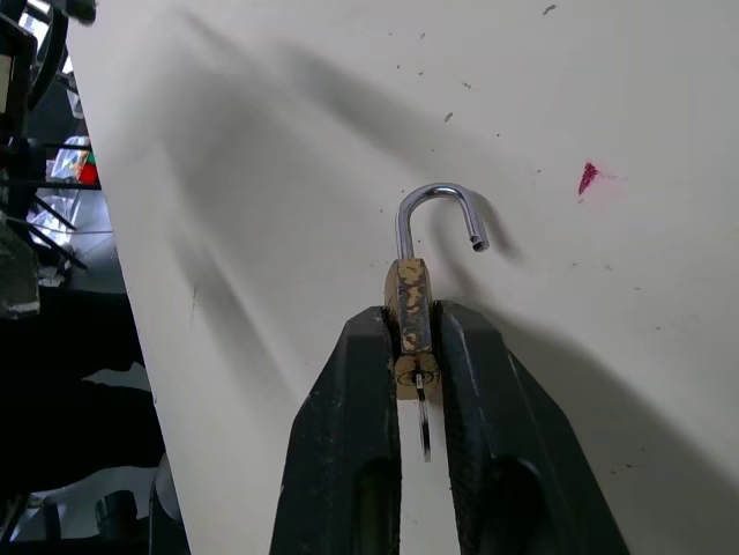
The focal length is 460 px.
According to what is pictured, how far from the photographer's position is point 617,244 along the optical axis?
0.098 meters

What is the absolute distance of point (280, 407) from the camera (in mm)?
152

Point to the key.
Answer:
(424, 429)

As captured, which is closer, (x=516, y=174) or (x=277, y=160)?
(x=516, y=174)

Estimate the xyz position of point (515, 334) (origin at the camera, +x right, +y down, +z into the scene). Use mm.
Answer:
(35, 13, 107)

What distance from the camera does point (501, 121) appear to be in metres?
0.123

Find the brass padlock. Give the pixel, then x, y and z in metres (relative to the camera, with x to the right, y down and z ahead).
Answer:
[411,303], at (0.009, 0.005, 0.091)

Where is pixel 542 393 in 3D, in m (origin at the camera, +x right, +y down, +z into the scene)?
(0.026, 0.017, 0.068)

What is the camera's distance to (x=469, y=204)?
11.4 cm

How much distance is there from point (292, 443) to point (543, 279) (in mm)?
70

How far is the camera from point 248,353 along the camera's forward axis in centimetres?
17.0

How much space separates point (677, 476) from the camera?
0.266 feet

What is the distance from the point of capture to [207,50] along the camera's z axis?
259 mm

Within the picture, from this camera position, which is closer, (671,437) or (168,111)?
(671,437)

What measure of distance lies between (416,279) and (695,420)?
0.188 feet

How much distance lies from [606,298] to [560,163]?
35 millimetres

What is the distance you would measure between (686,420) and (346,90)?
0.146 m

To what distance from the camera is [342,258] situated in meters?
0.149

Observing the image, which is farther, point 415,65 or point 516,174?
point 415,65
